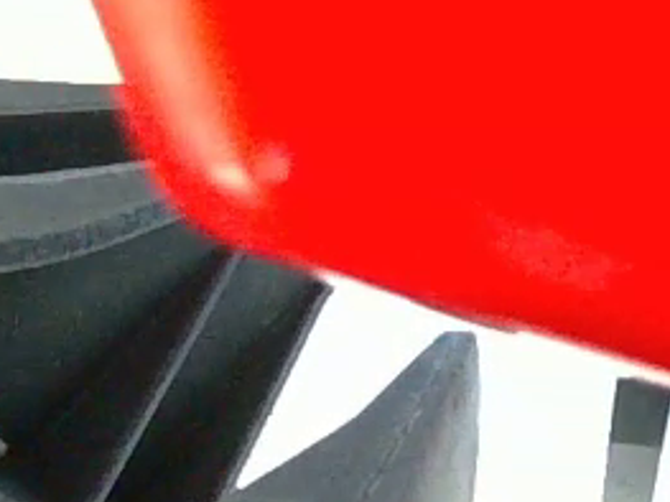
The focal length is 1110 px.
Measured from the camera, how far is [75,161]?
179 mm

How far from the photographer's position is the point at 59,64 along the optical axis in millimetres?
369

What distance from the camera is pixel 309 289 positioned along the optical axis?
0.187 m

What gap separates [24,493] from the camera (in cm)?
15.2

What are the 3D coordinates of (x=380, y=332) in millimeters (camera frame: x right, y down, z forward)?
(10, 17, 238)

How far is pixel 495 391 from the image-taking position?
0.200 meters

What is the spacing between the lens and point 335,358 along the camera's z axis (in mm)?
266

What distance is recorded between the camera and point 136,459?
0.170 m

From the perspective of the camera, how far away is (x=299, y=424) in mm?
300

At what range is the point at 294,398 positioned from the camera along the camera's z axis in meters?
0.296
